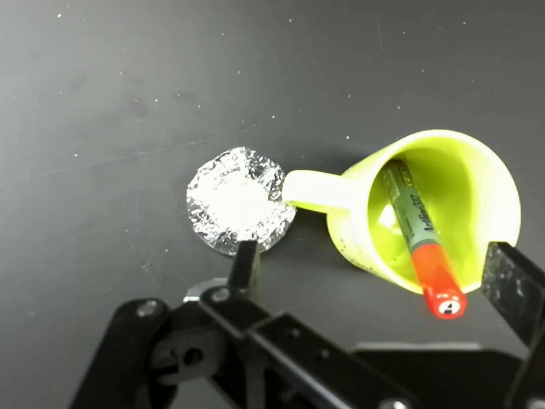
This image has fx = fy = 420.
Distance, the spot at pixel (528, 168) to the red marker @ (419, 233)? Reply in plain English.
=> 0.163 meters or so.
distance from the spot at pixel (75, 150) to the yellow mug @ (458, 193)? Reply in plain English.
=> My estimate is 0.252 meters.
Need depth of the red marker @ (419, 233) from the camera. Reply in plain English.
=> Somewhere near 0.215 meters.
